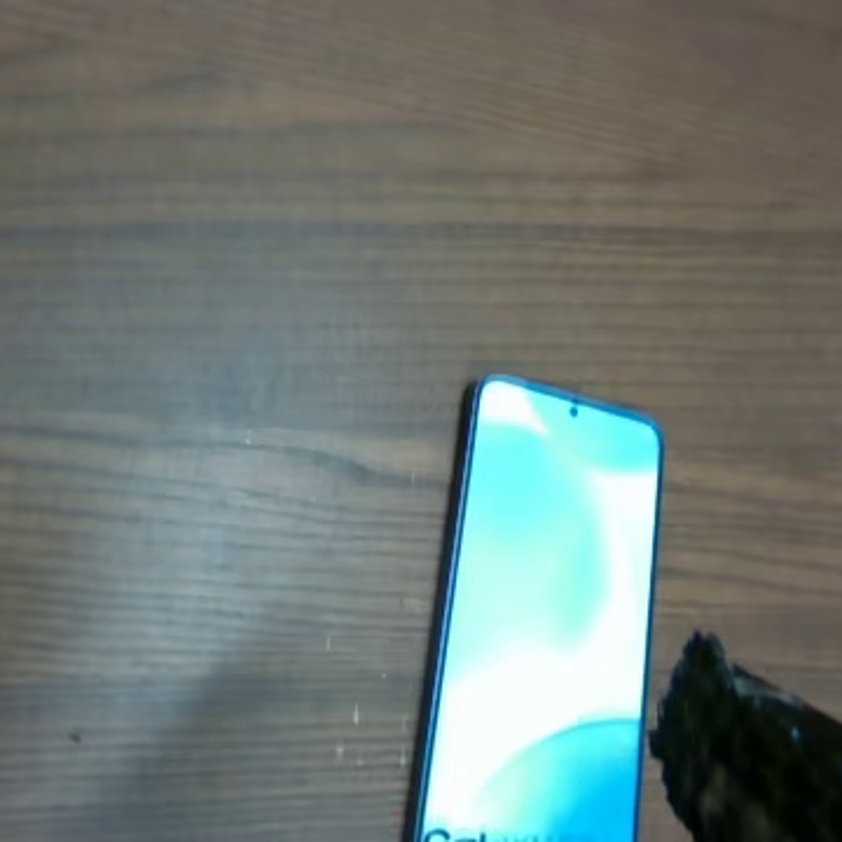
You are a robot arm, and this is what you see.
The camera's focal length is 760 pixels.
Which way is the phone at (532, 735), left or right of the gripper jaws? right
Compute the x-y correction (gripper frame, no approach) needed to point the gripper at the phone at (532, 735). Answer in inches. right by 2.6 in; down by 4.6 in
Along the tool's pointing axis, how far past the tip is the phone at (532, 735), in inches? ~3.8 in
